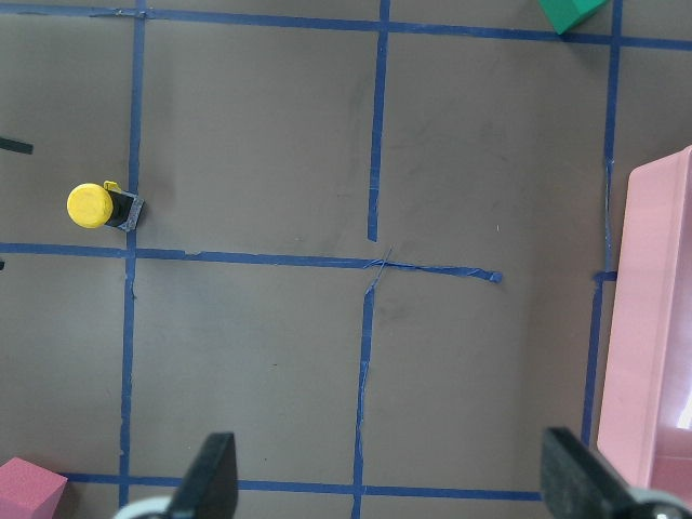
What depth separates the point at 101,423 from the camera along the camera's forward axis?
51.4cm

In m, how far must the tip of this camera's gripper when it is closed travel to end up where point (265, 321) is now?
0.362

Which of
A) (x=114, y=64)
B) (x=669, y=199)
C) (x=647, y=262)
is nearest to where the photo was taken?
(x=669, y=199)

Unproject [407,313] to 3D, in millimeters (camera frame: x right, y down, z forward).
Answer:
(61, 53, 512)

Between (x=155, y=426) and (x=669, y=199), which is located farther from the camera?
(x=155, y=426)

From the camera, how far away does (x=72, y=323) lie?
1.665ft

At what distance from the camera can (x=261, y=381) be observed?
1.684 ft

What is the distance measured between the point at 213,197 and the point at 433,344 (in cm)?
26.7

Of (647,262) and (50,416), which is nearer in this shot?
(647,262)

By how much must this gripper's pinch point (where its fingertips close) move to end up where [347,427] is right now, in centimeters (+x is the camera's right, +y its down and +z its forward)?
(-1.2, 11.4, 35.7)

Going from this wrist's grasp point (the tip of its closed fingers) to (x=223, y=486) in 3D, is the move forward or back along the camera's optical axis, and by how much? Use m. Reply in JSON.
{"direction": "back", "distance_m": 0.029}

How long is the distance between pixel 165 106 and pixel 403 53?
0.791ft

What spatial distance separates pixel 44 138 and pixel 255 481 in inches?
15.99

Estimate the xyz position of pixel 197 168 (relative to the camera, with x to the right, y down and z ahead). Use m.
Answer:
(-0.149, -0.093, 0.500)

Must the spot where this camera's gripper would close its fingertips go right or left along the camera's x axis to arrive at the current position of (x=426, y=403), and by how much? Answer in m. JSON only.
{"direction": "right", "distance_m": 0.069}

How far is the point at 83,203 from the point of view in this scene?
0.425 m

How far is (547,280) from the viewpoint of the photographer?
0.512m

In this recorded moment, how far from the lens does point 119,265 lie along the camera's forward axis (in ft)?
1.656

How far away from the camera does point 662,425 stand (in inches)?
20.51

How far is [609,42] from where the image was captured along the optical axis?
1.637 ft

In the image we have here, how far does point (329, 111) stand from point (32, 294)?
350 millimetres

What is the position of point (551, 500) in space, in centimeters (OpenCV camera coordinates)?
(5.7, 6.6, 13.9)

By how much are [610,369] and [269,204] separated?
1.254ft

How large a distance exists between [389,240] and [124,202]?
25.7 centimetres

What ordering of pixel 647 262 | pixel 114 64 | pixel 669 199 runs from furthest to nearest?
pixel 114 64, pixel 647 262, pixel 669 199

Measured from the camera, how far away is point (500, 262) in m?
0.510
